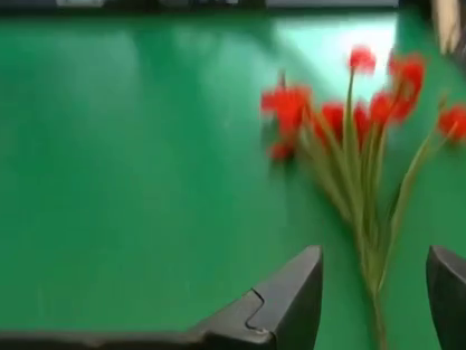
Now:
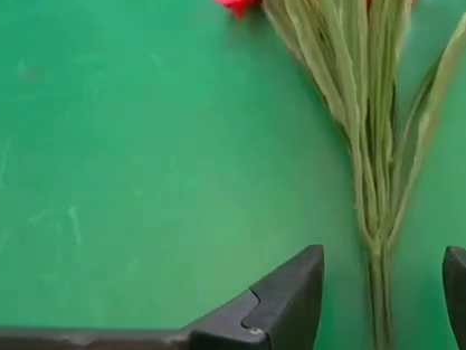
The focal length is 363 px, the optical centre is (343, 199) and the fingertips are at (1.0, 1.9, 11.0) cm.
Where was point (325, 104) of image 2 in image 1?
[338, 212]
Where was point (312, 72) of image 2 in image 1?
[328, 192]
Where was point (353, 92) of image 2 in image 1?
[355, 201]
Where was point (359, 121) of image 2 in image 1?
[359, 218]
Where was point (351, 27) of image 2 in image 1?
[351, 163]
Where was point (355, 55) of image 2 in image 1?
[354, 180]
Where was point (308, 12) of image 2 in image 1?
[325, 158]
